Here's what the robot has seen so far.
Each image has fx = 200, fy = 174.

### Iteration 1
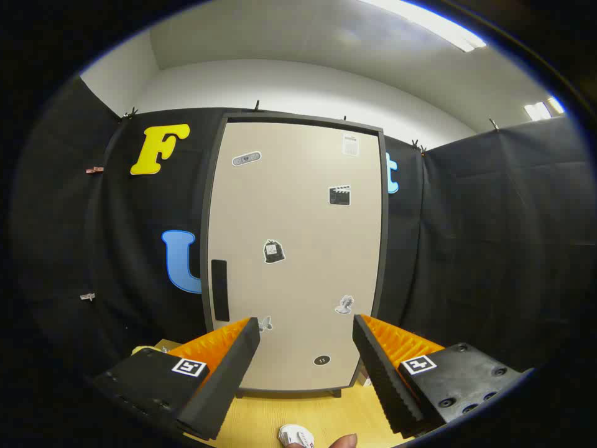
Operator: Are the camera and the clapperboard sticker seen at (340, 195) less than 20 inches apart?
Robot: Yes
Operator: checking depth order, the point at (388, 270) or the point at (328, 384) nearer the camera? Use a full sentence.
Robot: When the point at (388, 270) and the point at (328, 384) are compared by distance to the camera, the closer is the point at (328, 384).

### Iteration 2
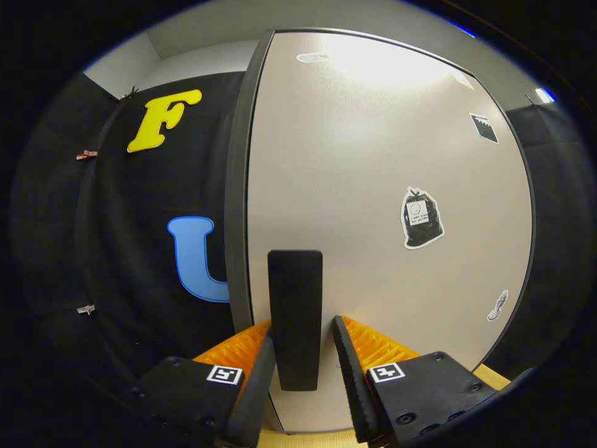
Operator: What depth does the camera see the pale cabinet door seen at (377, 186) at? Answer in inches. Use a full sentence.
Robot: From where the picture was taken, the pale cabinet door seen at (377, 186) is about 5.2 inches away.
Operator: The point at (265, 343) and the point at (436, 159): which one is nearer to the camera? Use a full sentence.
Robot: Depth-wise, of the point at (265, 343) and the point at (436, 159), the nearer is the point at (265, 343).
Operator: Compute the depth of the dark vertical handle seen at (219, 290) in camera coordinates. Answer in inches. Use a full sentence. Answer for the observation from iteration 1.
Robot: The dark vertical handle seen at (219, 290) appears at a camera distance of 13.8 inches.
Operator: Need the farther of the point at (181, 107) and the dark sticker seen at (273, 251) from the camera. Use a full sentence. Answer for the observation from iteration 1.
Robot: Of the point at (181, 107) and the dark sticker seen at (273, 251), the more remote from the camera is the point at (181, 107).
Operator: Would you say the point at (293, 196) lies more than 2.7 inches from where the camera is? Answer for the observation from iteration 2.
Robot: Yes
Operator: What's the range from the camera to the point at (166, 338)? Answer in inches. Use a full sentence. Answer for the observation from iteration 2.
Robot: The z-distance from the camera to the point at (166, 338) is 19.9 inches.
